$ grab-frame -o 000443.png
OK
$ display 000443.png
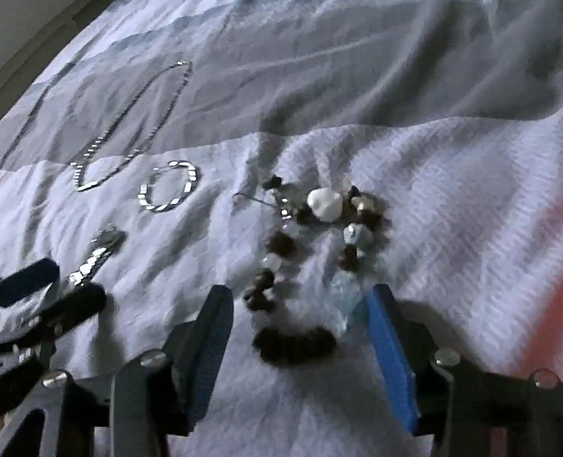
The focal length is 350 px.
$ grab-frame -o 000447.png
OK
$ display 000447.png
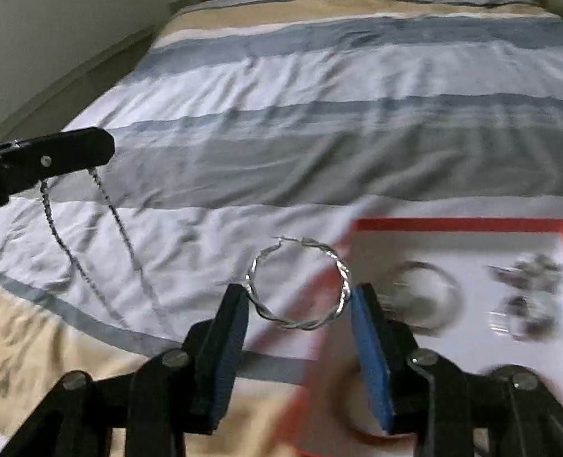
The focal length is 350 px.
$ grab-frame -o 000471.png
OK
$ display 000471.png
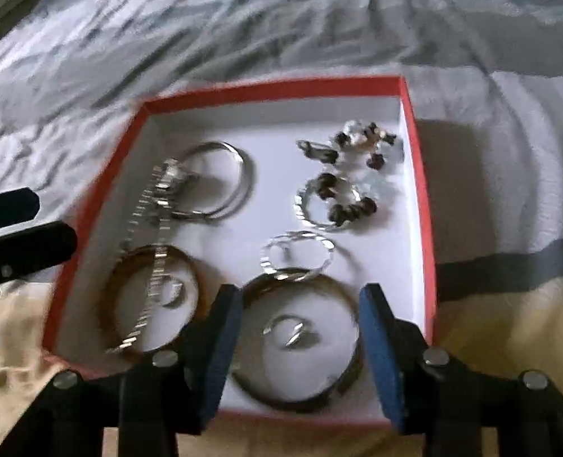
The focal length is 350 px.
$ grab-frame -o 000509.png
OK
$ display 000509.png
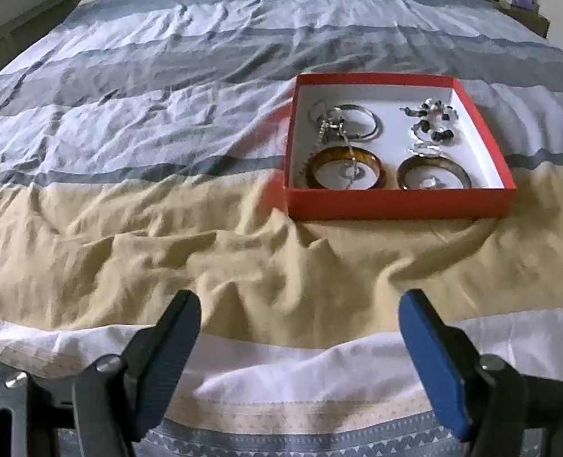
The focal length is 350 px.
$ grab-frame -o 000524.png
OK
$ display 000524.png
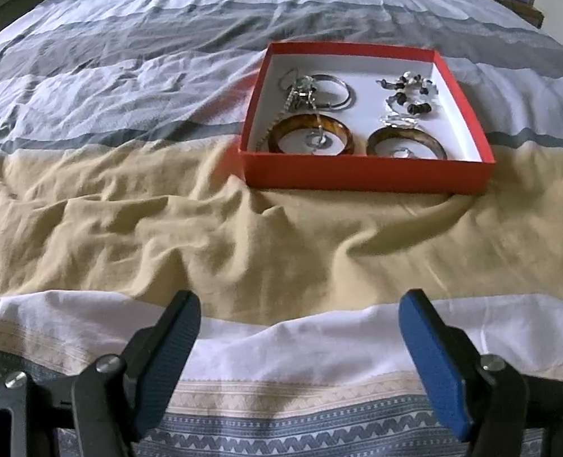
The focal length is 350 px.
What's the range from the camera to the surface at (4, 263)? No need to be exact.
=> I'd say 21 centimeters.
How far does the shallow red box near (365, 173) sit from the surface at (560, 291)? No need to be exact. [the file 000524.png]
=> Approximately 18 centimeters.
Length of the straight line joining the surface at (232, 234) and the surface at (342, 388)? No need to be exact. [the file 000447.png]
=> That's roughly 21 centimeters.
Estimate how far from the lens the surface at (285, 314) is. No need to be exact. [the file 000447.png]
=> About 28 centimeters.
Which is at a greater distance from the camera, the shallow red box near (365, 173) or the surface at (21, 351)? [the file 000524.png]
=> The shallow red box near (365, 173), by depth.
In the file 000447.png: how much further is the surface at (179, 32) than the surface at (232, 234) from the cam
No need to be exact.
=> About 88 centimeters further away.
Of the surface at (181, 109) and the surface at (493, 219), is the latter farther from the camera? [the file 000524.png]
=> no
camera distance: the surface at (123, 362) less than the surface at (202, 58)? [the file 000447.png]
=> yes
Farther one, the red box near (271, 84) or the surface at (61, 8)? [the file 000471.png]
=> The surface at (61, 8) lies farther out.
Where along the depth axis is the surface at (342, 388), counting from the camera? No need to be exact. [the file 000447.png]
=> Around 23 centimeters.
